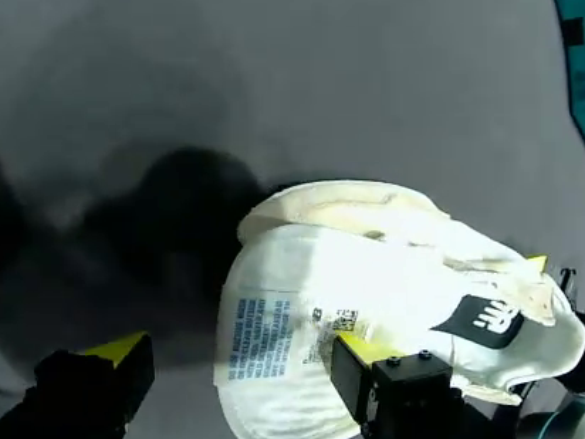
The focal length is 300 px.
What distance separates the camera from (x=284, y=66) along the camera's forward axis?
166mm

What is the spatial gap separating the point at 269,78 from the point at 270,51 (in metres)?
0.02

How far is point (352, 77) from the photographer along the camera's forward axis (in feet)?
0.58

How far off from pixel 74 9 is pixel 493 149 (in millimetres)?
343

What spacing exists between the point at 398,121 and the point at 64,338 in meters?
0.28

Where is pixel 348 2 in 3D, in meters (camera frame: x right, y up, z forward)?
(0.045, 0.153, 0.170)

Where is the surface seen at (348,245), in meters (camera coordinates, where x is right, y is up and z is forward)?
(0.023, -0.010, 0.120)

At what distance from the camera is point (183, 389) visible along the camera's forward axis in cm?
17.8

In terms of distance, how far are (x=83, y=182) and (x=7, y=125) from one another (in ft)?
0.26

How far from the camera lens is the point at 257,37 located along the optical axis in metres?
0.16

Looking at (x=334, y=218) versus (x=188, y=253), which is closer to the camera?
(x=334, y=218)

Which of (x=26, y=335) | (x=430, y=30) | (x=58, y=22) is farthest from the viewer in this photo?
(x=430, y=30)

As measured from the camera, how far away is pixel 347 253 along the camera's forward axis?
0.392ft

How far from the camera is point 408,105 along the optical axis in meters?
0.19

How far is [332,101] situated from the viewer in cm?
17.7

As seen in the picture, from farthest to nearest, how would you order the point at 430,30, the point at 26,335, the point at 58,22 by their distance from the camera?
the point at 430,30 > the point at 26,335 > the point at 58,22

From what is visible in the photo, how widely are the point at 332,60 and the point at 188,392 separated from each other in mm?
246

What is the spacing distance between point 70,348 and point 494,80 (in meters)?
0.41

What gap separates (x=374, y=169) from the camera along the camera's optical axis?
19.0 centimetres

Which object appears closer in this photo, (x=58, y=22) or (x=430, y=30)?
(x=58, y=22)

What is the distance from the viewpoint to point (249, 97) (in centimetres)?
16.4

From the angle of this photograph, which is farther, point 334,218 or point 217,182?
point 217,182

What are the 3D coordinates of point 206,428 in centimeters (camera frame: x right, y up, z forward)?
(-6.2, -16.3, 18.7)
